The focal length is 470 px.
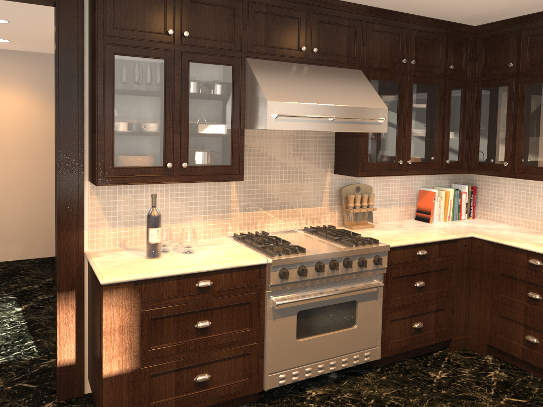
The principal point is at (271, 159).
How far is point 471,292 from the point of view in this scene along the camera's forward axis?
12.0ft

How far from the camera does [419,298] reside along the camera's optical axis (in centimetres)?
342

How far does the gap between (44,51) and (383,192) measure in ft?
14.4

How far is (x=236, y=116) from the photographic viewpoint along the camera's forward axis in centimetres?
297

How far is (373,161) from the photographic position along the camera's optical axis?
3.54m

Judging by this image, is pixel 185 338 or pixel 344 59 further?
pixel 344 59

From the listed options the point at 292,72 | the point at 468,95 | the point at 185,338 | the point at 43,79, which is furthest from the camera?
the point at 43,79

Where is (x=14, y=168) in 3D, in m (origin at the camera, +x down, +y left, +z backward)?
(0.12, 3.17, -5.77)

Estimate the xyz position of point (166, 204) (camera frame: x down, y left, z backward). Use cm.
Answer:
(30, 69, -310)

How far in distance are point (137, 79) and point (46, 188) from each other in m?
3.98

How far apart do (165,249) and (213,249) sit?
299 millimetres

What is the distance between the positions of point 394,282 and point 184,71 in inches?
79.9

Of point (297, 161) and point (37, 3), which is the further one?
point (297, 161)

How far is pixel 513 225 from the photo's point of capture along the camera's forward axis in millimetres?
3997

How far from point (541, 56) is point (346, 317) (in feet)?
7.83

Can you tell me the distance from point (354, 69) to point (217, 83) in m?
1.07

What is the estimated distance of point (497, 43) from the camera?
3.80 metres

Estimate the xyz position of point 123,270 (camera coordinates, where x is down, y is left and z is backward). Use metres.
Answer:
(0.59, 0.78, -2.48)

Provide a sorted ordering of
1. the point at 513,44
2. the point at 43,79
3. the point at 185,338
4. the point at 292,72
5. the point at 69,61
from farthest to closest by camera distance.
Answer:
the point at 43,79, the point at 513,44, the point at 292,72, the point at 69,61, the point at 185,338

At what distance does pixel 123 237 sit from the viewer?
2.97 meters

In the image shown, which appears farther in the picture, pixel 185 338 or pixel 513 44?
pixel 513 44

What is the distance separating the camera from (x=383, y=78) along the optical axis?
3.53 meters

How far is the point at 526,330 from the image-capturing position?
10.8ft
